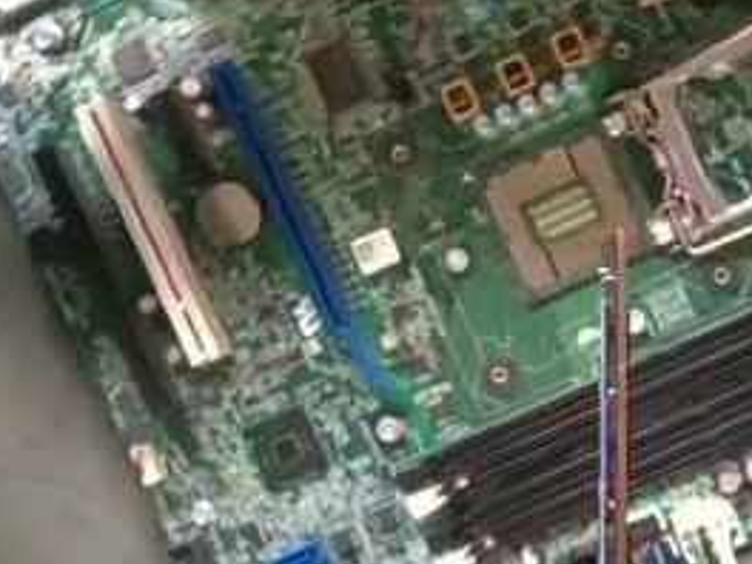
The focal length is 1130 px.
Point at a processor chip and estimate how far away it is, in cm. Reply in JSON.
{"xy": [562, 203], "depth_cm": 34.7}
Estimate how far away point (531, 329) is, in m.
0.352
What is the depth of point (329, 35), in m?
0.347
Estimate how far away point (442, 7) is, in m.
0.345
